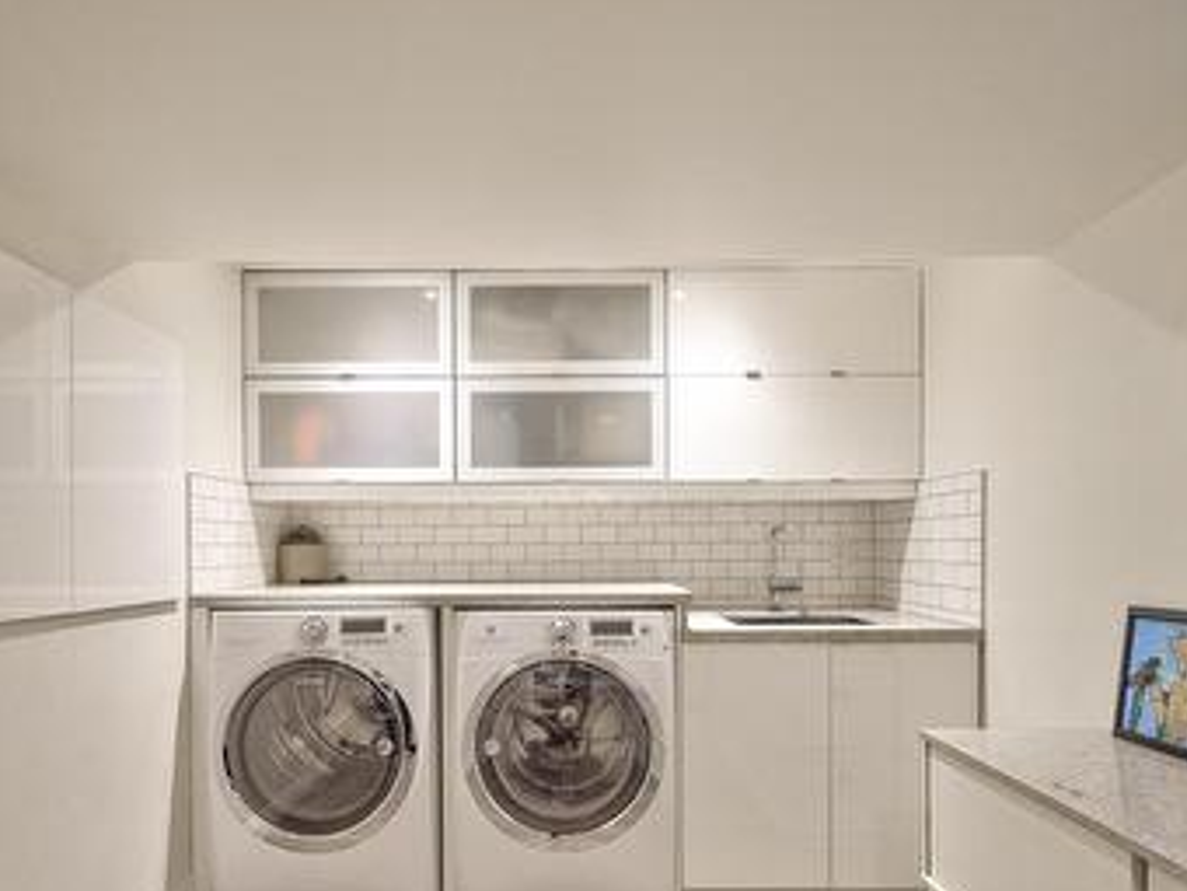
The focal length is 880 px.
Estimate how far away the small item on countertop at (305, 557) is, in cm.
350.8
